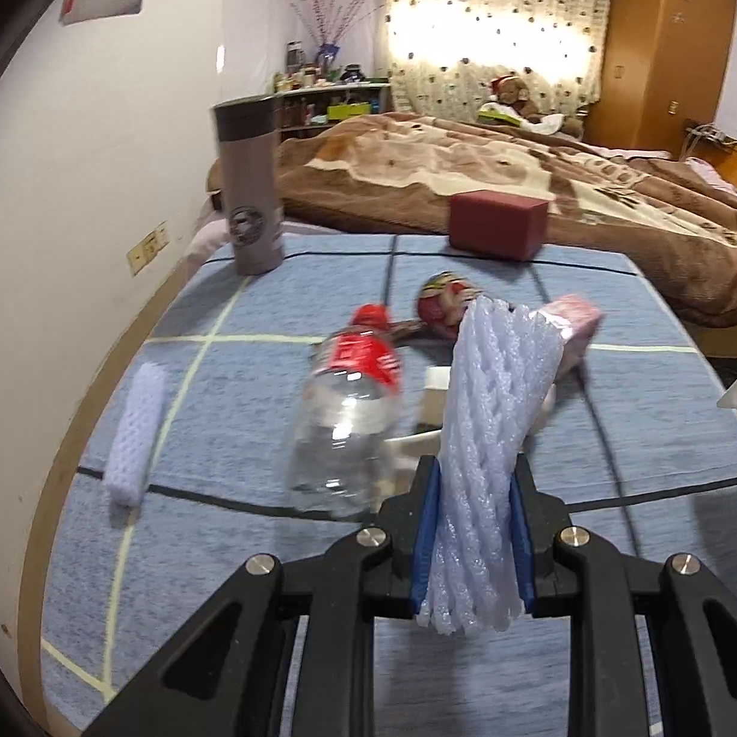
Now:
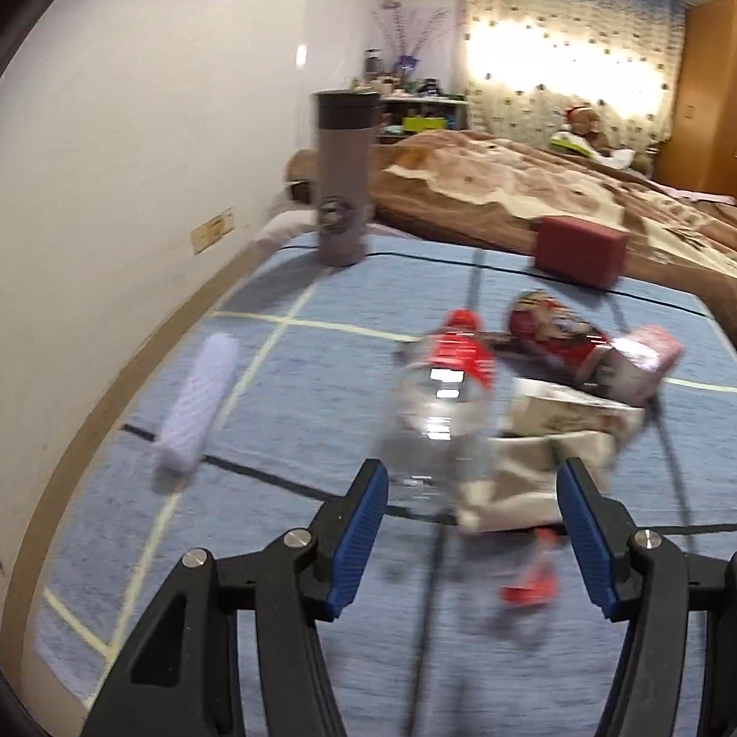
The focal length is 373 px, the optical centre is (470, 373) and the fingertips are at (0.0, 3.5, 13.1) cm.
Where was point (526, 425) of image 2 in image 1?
[435, 415]
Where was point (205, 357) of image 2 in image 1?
[136, 390]
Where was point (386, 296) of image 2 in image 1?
[303, 298]
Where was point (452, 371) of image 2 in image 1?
[350, 373]
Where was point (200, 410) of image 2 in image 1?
[137, 443]
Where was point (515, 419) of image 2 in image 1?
[425, 410]
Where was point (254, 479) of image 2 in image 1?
[195, 502]
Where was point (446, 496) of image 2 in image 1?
[363, 495]
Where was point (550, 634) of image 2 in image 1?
[485, 621]
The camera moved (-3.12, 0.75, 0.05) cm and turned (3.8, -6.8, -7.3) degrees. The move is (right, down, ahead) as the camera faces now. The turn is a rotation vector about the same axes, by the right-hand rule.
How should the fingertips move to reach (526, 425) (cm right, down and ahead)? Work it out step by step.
Match in image 1: (435, 415)
Lens distortion: small
Corrected for the turn = (435, 415) rotated by (-3.8, 6.8, 7.3) degrees = (472, 438)
Shift in x = 472 - 526 = -54 px
Pixels from centre = 472 - 470 = 2 px
Depth = (focal length × move right - pixels from centre × move ahead) / shift = (373 × (-3.12) - 2 × 0.05) / (-54) = (-1163.76 - 0.1) / (-54) = -1163.86 / (-54) = 21.6 cm
Right of the camera = (x - centre x) × depth / focal length = (526 - 470) × 21.6 / 373 = 3.2 cm
Down from the camera = (y - centre y) × depth / focal length = (425 - 373) × 21.6 / 373 = 3.0 cm
From the fingertips = (right, down, depth) - fingertips = (3.2, 3.0, 21.6) - (0.0, 3.5, 13.1) = (3.2, -0.5, 8.5) cm
If I closed now, would that point be between the fingertips? no
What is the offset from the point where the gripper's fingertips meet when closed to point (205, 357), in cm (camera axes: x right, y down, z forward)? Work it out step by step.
Match in image 1: (136, 390)
Lens distortion: too large to triangulate
Estimated depth ≈ 21.6 cm
Right of the camera ≈ -18.9 cm
Down from the camera ≈ -1.1 cm
From the fingertips = (right, down, depth) - fingertips = (-18.9, -1.1, 21.6) - (0.0, 3.5, 13.1) = (-18.9, -4.6, 8.5) cm
If I closed now, would that point be between the fingertips? no
